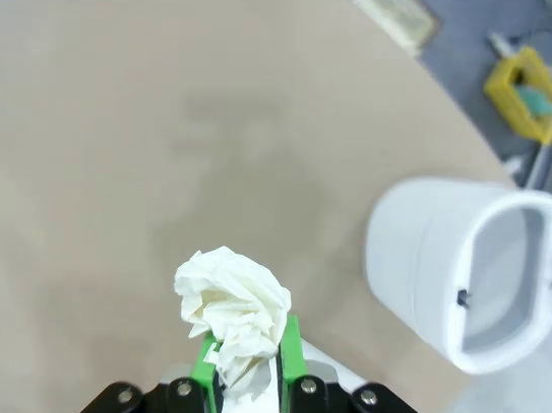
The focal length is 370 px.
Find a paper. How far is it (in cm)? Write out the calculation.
Pixel: (233, 297)
Endpoints: (199, 252), (268, 358)
Size in pixels = √((268 − 199)² + (358 − 252)²) = 126 px
True size ≈ 4.5 cm
Depth = focal length × true size / size in pixels = 370 × 4.5 / 126 = 13.2 cm
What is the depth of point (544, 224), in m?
0.22
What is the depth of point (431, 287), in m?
0.22
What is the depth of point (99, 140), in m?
0.28
